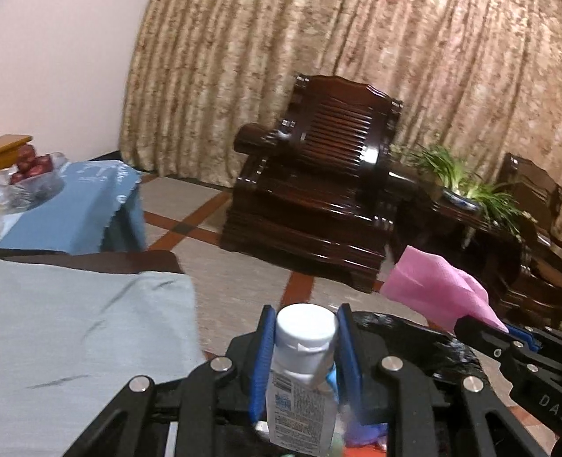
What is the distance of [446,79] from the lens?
1430 mm

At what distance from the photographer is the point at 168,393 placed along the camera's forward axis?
0.07 meters

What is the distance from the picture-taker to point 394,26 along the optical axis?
139.4cm

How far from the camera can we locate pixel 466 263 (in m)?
1.54

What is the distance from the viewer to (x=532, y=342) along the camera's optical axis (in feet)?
0.34

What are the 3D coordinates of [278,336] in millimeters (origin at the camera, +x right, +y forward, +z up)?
(-2, 106, -44)

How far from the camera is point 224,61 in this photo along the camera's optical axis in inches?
70.42

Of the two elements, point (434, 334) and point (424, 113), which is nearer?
point (434, 334)

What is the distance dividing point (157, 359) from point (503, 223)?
1.76 meters

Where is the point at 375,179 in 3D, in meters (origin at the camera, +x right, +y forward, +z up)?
(0.492, 1.357, 0.264)

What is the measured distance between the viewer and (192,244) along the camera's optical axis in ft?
4.55

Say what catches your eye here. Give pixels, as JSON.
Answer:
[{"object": "dark wooden armchair", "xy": [318, 187]}]

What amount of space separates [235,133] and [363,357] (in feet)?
6.96

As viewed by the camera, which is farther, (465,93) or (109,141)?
(109,141)

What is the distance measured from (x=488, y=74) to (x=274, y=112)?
1623mm

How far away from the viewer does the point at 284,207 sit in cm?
123.7

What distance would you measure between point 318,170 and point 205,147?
0.98m
